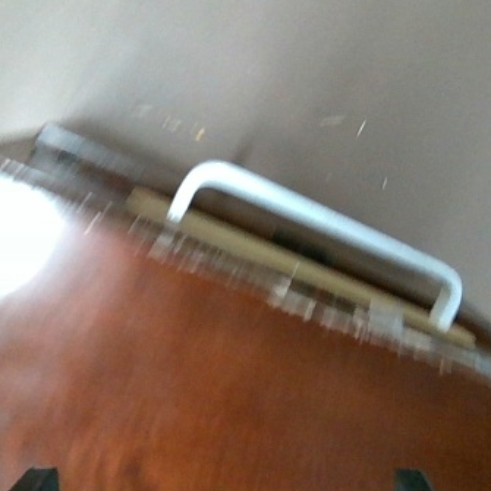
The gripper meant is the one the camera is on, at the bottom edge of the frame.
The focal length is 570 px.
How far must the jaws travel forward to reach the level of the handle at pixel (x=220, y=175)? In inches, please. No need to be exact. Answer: 5 inches in the pointing direction.
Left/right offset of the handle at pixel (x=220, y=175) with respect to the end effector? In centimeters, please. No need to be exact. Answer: 1 centimeter to the left to line up with the handle at pixel (x=220, y=175).
